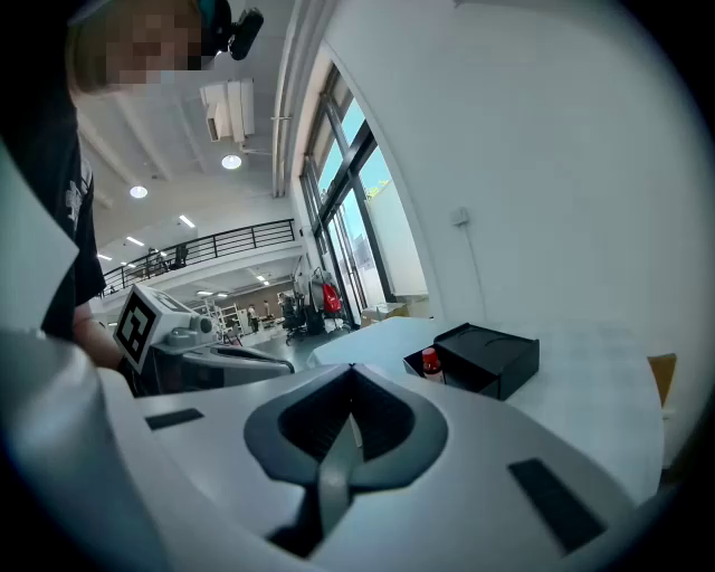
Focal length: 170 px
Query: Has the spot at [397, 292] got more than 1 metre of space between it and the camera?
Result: yes
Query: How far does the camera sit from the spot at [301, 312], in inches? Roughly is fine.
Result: It's roughly 171 inches from the lens.
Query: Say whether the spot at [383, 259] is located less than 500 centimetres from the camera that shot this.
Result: yes
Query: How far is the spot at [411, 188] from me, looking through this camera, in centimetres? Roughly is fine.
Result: Estimated at 105 centimetres.
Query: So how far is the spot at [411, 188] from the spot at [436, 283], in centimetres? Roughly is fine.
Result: 68 centimetres or so.
